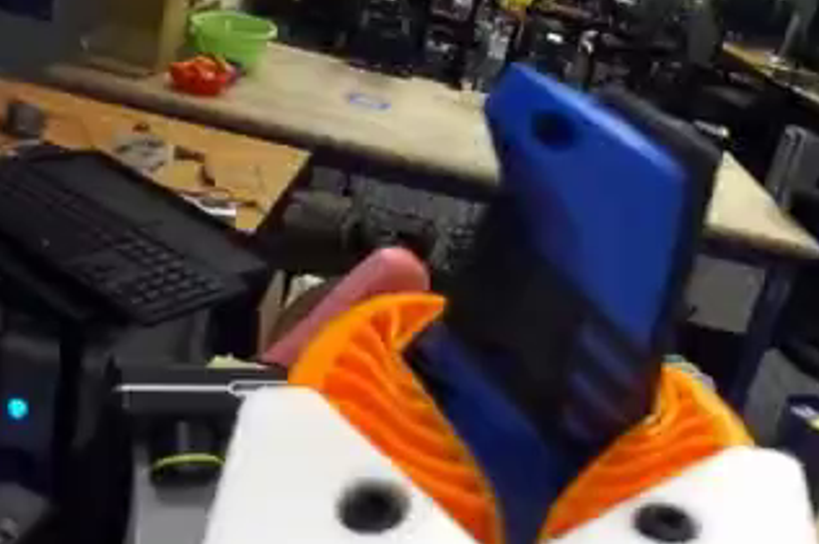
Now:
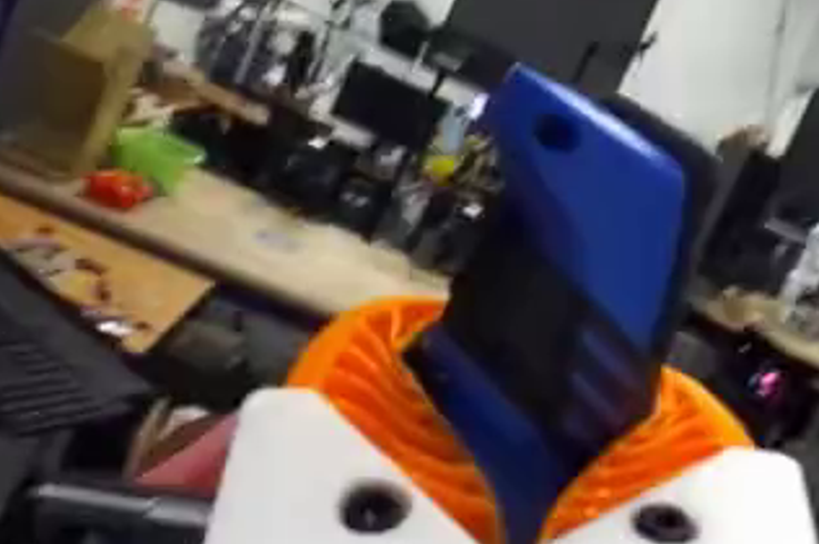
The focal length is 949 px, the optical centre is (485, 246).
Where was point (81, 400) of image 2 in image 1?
[203, 284]
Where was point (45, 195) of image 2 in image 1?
[134, 93]
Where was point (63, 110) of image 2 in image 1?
[133, 5]
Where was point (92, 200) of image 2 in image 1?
[179, 91]
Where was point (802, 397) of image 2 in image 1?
out of view
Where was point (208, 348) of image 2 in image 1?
[320, 215]
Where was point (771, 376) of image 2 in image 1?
out of view
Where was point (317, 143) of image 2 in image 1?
out of view
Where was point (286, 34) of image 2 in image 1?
out of view
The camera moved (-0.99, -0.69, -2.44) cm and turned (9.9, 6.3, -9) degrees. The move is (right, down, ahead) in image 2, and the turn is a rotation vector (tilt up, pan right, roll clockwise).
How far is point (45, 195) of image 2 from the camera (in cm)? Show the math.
Match in image 1: (134, 93)
Lens distortion: small
With the camera's turn undone = (134, 93) rotated by (-9.9, -6.3, 9) degrees = (35, 192)
Parallax in x = 35 − 45 = -10 px
Pixels from centre = 35 − 485 = -450 px
Depth = (focal length × move right − pixels from centre × move ahead) ÷ parallax = (949 × (-0.99) − (-450) × (-2.44)) ÷ (-10) = (-939.51 − 1098) ÷ (-10) = -2037.51 ÷ (-10) = 203.8 cm
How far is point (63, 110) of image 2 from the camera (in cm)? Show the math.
Match in image 1: (133, 5)
Lens distortion: small
With the camera's turn undone = (133, 5) rotated by (-9.9, -6.3, 9) degrees = (54, 106)
Parallax in x = 54 − 63 = -9 px, too small to triangulate
Depth ≈ 223.3 cm
